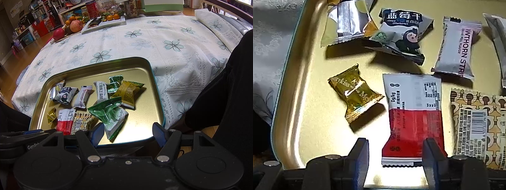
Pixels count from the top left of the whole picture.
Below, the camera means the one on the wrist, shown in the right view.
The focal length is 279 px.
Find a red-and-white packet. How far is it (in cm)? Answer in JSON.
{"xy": [414, 114], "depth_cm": 20.8}
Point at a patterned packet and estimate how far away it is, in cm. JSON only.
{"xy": [481, 122], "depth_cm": 19.5}
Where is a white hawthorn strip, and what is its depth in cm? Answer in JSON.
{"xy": [457, 48], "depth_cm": 23.3}
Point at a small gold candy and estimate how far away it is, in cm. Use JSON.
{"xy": [355, 93], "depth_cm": 21.6}
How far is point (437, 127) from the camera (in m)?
0.205
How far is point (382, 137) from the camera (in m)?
0.211
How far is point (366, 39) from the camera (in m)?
0.235
